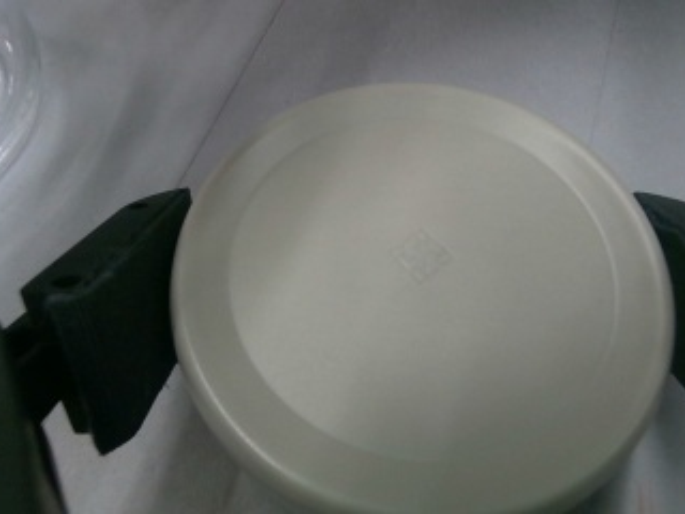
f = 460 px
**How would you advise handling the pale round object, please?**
Hold it gently by opposite sides of its rim and keep it level, in case there is something inside or beneath it.

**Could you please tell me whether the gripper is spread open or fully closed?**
The gripper is spread open around the pale round object.

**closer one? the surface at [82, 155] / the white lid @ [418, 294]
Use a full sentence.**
Depth-wise, of the surface at [82, 155] and the white lid @ [418, 294], the nearer is the white lid @ [418, 294].

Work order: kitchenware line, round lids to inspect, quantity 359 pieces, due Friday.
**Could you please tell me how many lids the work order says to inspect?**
359 pieces

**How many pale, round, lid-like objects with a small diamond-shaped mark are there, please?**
There is one.

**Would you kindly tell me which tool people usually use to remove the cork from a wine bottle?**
A corkscrew

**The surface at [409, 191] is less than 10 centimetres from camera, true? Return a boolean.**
true

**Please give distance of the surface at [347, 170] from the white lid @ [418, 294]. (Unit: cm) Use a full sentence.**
The straight-line distance between the surface at [347, 170] and the white lid @ [418, 294] is 2.6 centimetres.

